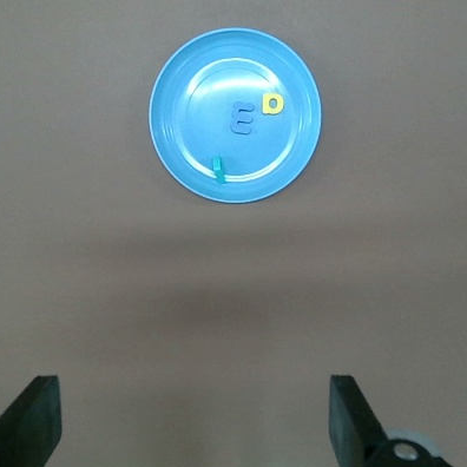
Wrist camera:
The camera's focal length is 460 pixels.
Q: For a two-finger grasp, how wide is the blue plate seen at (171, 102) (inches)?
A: Approx. 7.8 in.
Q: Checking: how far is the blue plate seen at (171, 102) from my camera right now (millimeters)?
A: Approx. 532 mm.
